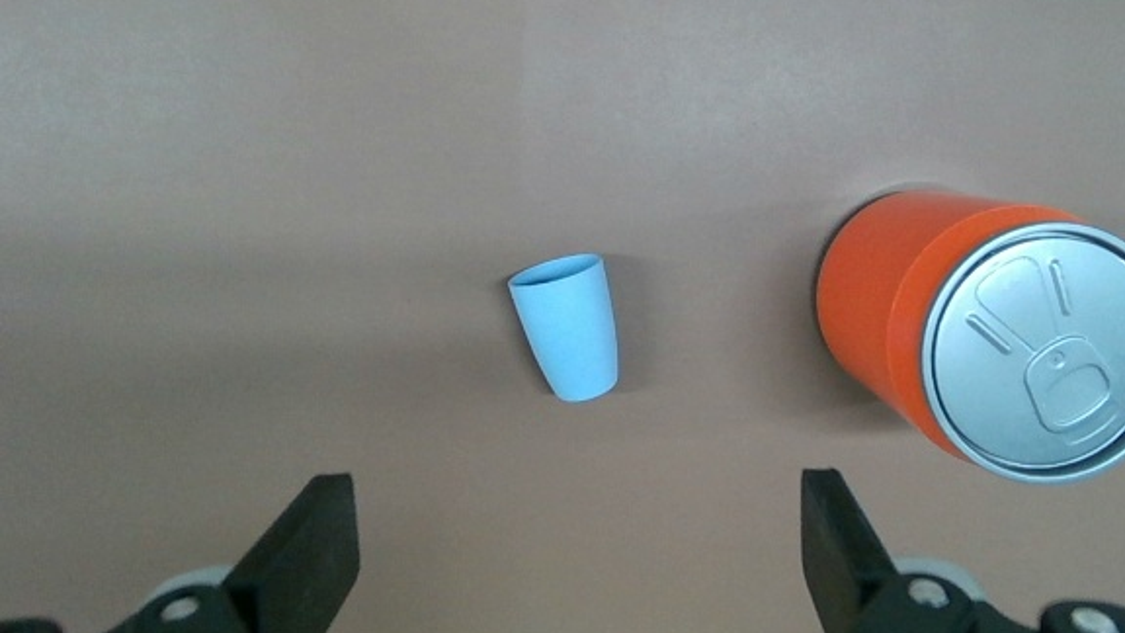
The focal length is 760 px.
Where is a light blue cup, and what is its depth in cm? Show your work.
Location: (561, 297)
Endpoints: (550, 260), (596, 395)
Size in the image = sqrt((596 - 550)**2 + (395 - 260)**2) = 143 px
Real size ~ 12.0 cm
Distance from the camera = focal length * real size / size in the image = 760 * 12.0 / 143 = 63.8 cm
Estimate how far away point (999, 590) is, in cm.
69.3
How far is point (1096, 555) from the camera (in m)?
0.692
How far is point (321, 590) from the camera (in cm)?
13.3
